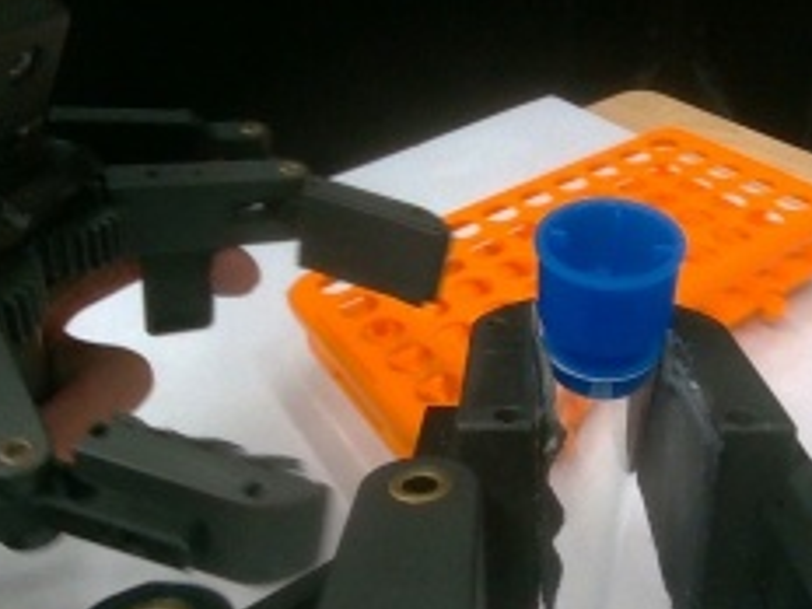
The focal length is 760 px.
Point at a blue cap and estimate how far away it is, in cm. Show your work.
Location: (607, 239)
Endpoints: (610, 201), (610, 397)
Size in the image = 397 - 201 = 196 px
Real size: about 2.1 cm
Depth = focal length * real size / size in the image = 760 * 2.1 / 196 = 8.1 cm
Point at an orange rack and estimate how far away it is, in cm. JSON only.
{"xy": [750, 215], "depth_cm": 36.3}
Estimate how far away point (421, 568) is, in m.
0.058
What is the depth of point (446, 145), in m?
0.553
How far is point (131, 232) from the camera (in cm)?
18.0
